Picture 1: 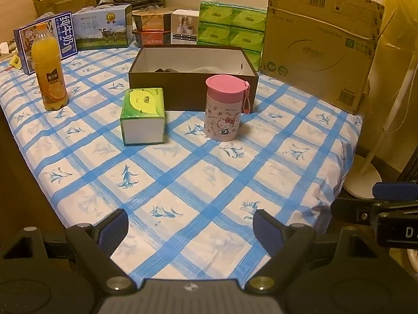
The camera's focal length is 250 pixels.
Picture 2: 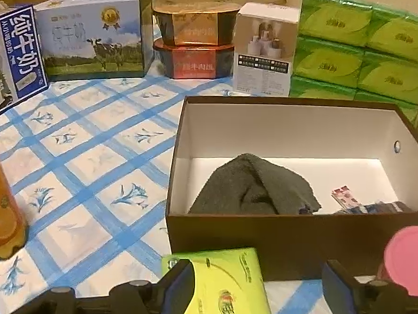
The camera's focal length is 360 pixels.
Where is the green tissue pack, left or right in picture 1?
left
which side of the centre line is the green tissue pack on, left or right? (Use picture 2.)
right
